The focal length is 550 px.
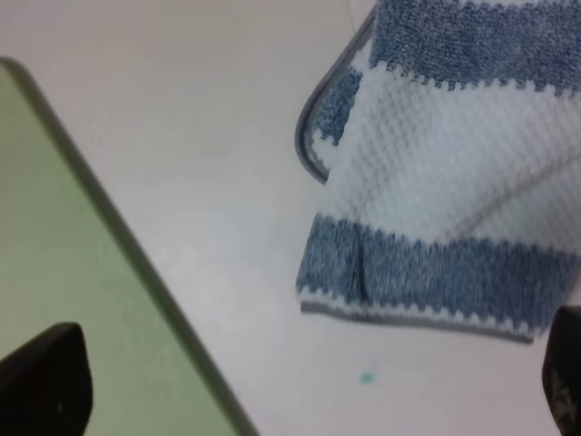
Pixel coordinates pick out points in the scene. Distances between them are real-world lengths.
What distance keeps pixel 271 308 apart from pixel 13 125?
0.245m

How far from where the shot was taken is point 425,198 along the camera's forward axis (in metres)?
0.313

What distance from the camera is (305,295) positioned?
335 mm

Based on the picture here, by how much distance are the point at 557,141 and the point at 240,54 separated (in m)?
0.210

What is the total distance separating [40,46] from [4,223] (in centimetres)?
13.8

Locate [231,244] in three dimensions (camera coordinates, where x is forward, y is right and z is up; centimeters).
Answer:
(38.1, -4.1, -1.9)

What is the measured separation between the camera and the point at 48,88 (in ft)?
1.394

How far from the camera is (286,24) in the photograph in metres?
0.374

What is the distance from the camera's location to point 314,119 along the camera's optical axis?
1.194 feet

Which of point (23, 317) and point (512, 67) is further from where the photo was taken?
point (23, 317)

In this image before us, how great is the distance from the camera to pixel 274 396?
36.6 centimetres

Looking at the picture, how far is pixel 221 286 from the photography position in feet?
1.252

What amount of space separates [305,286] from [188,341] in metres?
0.110

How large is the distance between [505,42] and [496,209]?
0.091 m

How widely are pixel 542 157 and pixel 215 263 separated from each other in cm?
21.5

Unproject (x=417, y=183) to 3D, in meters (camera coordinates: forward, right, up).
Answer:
(0.316, 0.072, 0.019)

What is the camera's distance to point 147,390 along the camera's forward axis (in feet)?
1.275

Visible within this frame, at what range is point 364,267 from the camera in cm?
32.7

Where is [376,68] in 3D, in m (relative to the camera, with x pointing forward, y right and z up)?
(0.319, 0.049, 0.085)
